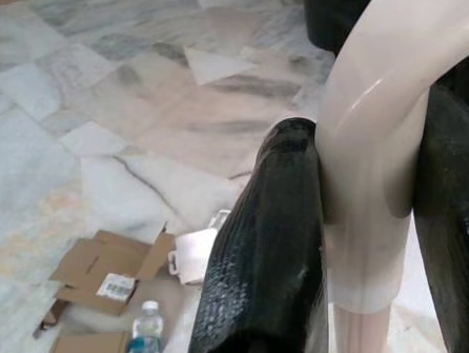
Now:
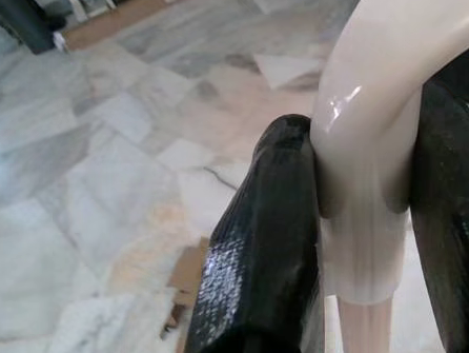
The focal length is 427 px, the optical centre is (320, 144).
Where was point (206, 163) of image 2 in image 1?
[116, 152]
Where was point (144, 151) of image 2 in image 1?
[46, 130]
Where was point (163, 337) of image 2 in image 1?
[37, 336]
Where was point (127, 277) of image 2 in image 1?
[3, 266]
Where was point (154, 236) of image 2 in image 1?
[43, 223]
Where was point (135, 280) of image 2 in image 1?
[12, 270]
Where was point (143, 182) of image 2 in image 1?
[40, 164]
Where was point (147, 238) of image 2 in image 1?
[35, 225]
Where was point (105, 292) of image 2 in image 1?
out of view
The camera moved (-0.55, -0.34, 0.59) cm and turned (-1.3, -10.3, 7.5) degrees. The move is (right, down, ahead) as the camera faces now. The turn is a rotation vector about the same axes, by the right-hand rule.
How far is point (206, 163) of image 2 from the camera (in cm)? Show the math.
Same point in image 1: (116, 152)
Lens distortion: small
With the camera's turn undone = (116, 152) rotated by (1.3, 10.3, -7.5) degrees = (206, 162)
Disparity in y = 162 - 163 = -1 px, too small to triangulate
Estimated depth: about 113.0 cm
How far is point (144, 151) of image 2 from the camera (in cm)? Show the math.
Same point in image 1: (46, 130)
Lens distortion: small
With the camera's turn undone = (46, 130) rotated by (1.3, 10.3, -7.5) degrees = (144, 150)
Disparity in y = 150 - 151 = -1 px, too small to triangulate
Estimated depth: about 123.4 cm
